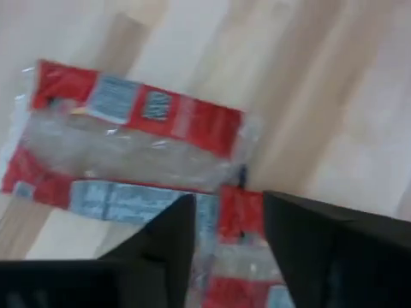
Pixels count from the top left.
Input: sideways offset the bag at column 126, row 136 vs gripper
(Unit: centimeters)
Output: 7.0 centimeters left or so.
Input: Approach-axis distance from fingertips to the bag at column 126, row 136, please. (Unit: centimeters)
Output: Close to 11.7 centimeters.
